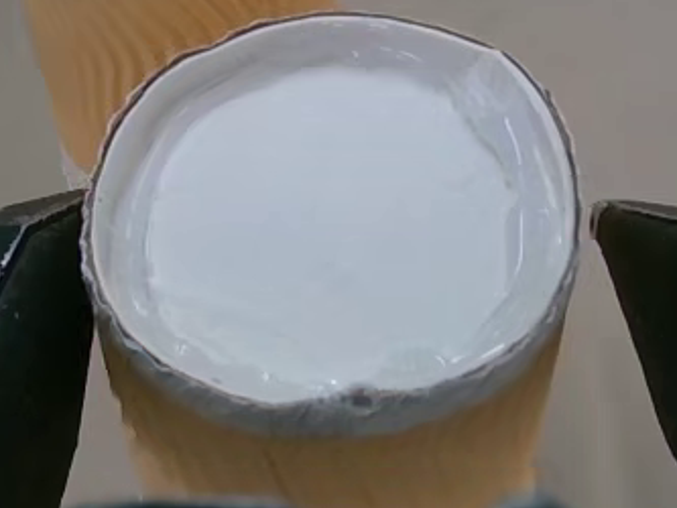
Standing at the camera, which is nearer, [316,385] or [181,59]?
[316,385]

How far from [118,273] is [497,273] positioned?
0.038m

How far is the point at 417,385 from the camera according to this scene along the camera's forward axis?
0.074 meters

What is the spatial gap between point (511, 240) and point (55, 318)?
0.047 meters

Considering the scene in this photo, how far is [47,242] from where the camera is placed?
0.260ft

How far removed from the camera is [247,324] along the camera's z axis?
0.257ft

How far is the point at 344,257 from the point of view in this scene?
0.276ft

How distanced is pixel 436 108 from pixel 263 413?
0.043 metres

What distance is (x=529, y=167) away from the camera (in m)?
0.090

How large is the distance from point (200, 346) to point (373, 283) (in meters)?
0.018

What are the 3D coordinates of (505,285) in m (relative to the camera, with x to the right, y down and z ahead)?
(0.016, 0.003, 0.082)

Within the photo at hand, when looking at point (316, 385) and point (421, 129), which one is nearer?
point (316, 385)

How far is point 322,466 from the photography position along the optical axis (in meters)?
0.078

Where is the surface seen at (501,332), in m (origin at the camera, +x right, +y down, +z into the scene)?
(0.015, 0.007, 0.078)

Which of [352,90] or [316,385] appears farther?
[352,90]

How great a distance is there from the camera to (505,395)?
80mm

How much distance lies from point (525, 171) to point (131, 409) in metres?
0.050

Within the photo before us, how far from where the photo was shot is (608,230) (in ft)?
0.333

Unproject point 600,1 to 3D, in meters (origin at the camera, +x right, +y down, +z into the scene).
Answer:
(0.073, -0.070, 0.220)

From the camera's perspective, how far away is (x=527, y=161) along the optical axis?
0.091 meters

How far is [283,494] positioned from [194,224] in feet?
0.095
